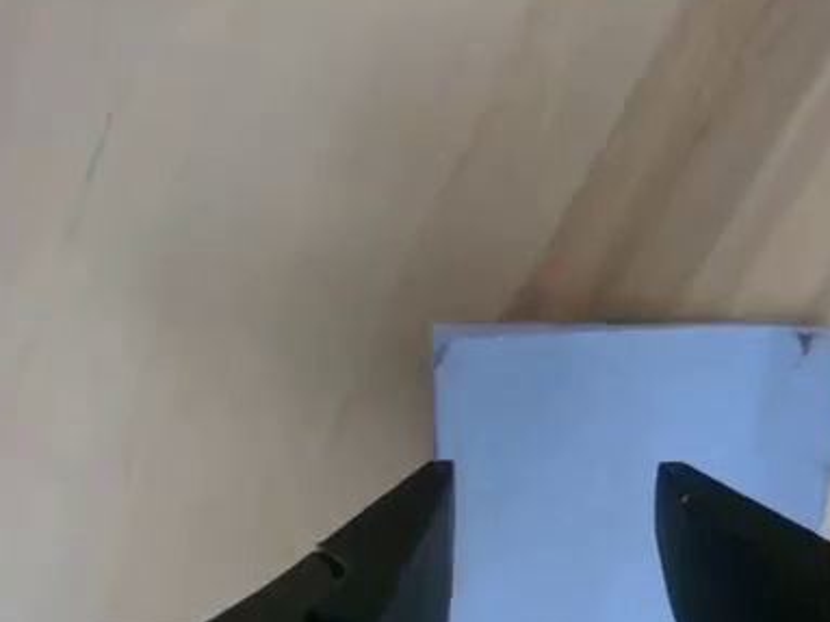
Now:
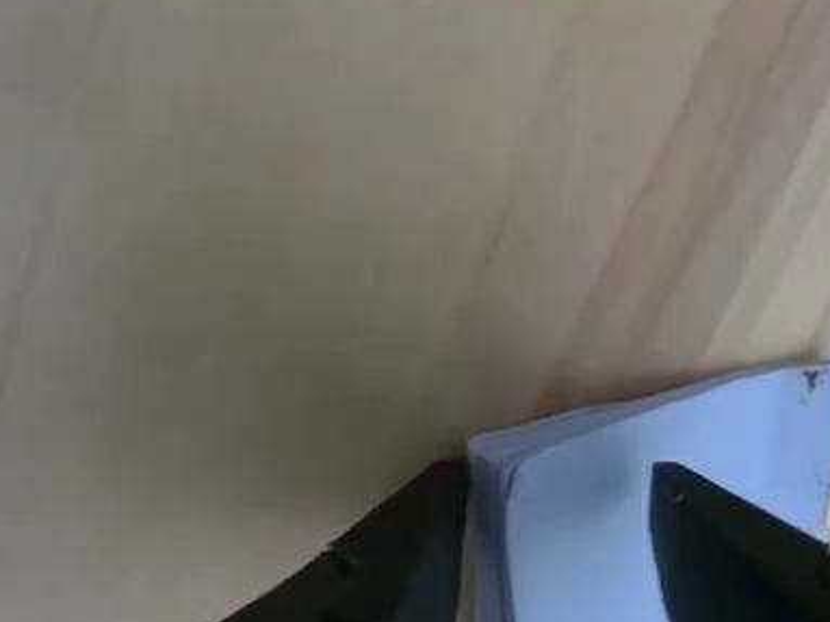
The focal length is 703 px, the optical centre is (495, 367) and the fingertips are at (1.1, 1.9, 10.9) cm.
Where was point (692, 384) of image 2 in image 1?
[669, 321]
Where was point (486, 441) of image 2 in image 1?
[455, 329]
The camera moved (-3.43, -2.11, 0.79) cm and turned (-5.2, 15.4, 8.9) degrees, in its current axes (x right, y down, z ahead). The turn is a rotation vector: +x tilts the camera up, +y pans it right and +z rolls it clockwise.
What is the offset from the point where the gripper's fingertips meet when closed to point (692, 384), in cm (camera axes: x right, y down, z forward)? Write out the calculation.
Same point in image 1: (669, 321)
Lens distortion: small
Corrected for the turn = (669, 321) rotated by (5.2, -15.4, -8.9) degrees = (464, 247)
Shift in x = 464 − 692 = -228 px
Pixels from centre = 464 − 495 = -31 px
Depth = (focal length × move right − pixels from centre × move ahead) ÷ shift = (703 × (-3.43) − (-31) × 0.79) ÷ (-228) = (-2411.29 − (-24.49)) ÷ (-228) = -2386.8 ÷ (-228) = 10.5 cm
Right of the camera = (x − centre x) × depth ÷ focal length = (692 − 495) × 10.5 ÷ 703 = 2.9 cm
Down from the camera = (y − centre y) × depth ÷ focal length = (384 − 367) × 10.5 ÷ 703 = 0.3 cm
From the fingertips = (right, down, depth) − fingertips = (2.9, 0.3, 10.5) − (1.1, 1.9, 10.9) = (1.8, -1.6, -0.4) cm
Between the fingers? maybe
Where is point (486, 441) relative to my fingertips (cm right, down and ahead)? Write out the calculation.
Same point in image 1: (455, 329)
Lens distortion: small
Corrected for the turn = (455, 329) rotated by (5.2, -15.4, -8.9) degrees = (246, 283)
Shift in x = 246 − 486 = -240 px
Pixels from centre = 246 − 495 = -249 px
Depth = (focal length × move right − pixels from centre × move ahead) ÷ shift = (703 × (-3.43) − (-249) × 0.79) ÷ (-240) = (-2411.29 − (-196.71)) ÷ (-240) = -2214.58 ÷ (-240) = 9.2 cm
Right of the camera = (x − centre x) × depth ÷ focal length = (486 − 495) × 9.2 ÷ 703 = -0.1 cm
Down from the camera = (y − centre y) × depth ÷ focal length = (441 − 367) × 9.2 ÷ 703 = 1.0 cm
From the fingertips = (right, down, depth) − fingertips = (-0.1, 1.0, 9.2) − (1.1, 1.9, 10.9) = (-1.2, -0.9, -1.7) cm
Between the fingers? maybe
